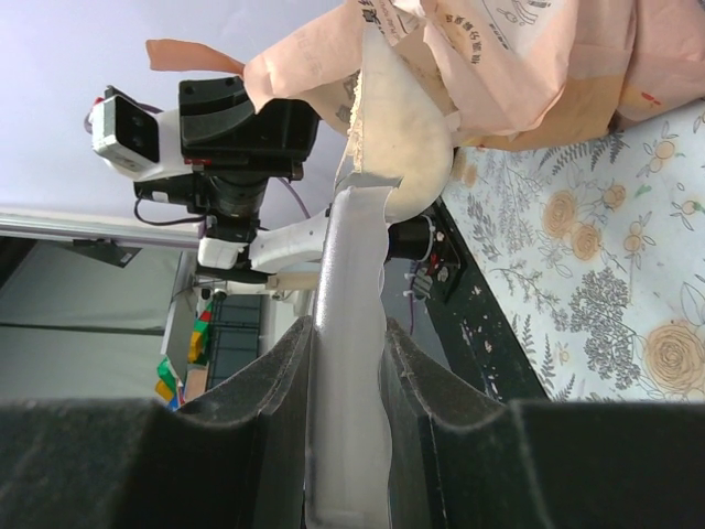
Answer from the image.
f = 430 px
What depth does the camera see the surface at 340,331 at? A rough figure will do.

13 centimeters

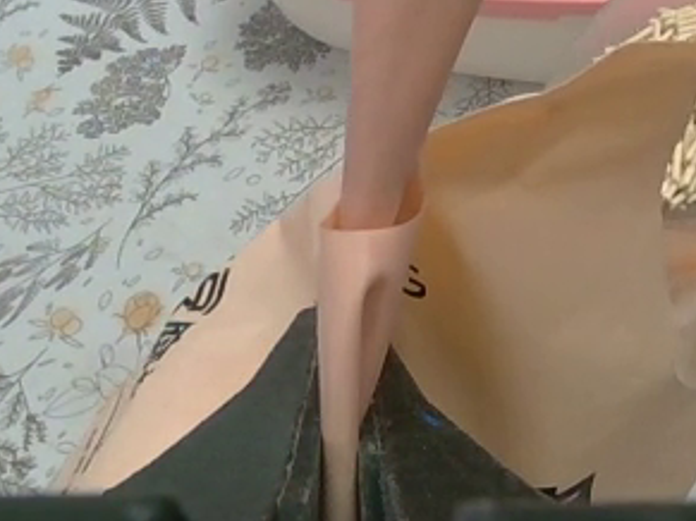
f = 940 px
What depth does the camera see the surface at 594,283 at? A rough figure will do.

14 centimeters

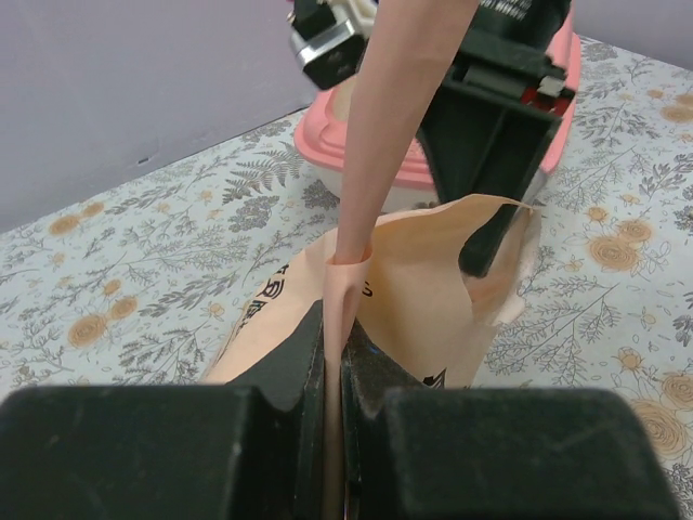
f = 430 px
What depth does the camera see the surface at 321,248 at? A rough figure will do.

14 centimeters

